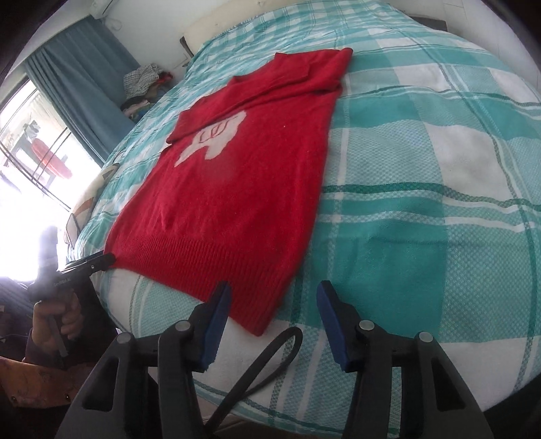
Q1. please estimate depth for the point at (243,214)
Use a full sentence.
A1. The picture puts the point at (243,214) at a depth of 16.2 cm.

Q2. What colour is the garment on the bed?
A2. Red

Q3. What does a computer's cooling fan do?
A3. It moves air over the hot parts to stop them overheating.

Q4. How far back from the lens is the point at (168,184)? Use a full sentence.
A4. The depth of the point at (168,184) is 25.6 cm.

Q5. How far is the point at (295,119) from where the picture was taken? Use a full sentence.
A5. In camera coordinates, the point at (295,119) has a depth of 19.8 cm.

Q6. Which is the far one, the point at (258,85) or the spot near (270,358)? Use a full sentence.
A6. Ranking the point at (258,85) and the spot near (270,358) by depth, the farther comes out as the point at (258,85).

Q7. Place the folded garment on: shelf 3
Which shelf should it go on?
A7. It should go on shelf 3.

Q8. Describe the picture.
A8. A red garment lies spread on a bed with teal and white striped bedding, with black gripper fingers in front and a window and curtain in the background.

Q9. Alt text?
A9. Garment laid out on a striped bed

